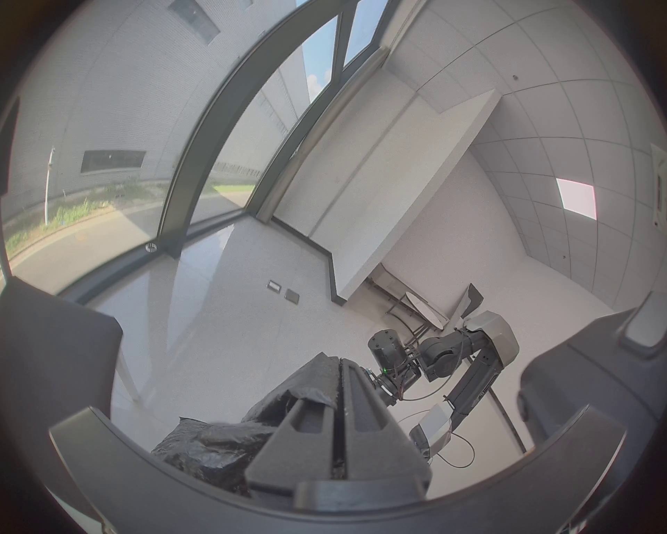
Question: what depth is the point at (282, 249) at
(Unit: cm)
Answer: Roughly 205.0 cm.

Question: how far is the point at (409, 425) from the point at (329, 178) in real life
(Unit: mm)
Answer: About 2893 mm apart.

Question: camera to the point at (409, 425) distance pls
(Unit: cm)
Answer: It's 96.6 cm away.

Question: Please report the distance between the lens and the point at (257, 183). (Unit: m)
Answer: About 2.075 m from the camera.

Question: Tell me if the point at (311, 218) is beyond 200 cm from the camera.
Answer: yes

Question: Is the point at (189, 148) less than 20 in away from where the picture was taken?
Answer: no

